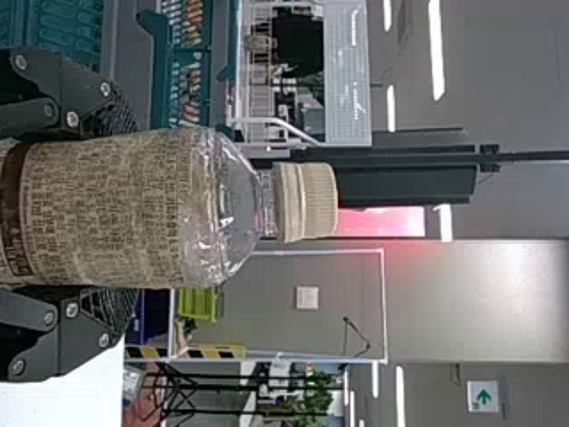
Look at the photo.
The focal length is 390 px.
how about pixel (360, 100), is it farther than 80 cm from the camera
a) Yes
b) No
a) Yes

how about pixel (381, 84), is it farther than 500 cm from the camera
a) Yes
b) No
a) Yes

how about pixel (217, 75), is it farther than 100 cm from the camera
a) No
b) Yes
a) No

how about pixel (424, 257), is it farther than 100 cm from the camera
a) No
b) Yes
b) Yes

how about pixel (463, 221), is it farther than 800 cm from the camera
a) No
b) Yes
a) No

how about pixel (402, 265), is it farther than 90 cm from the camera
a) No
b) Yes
b) Yes

